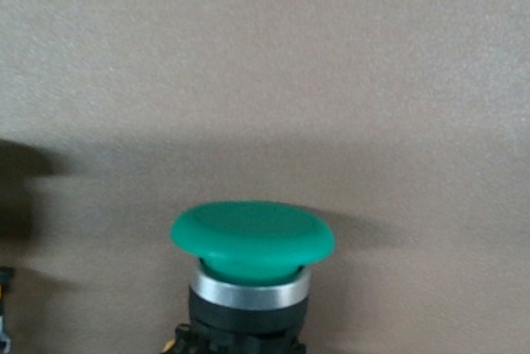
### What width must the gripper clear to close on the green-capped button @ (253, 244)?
36 mm

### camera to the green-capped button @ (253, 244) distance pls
117 mm

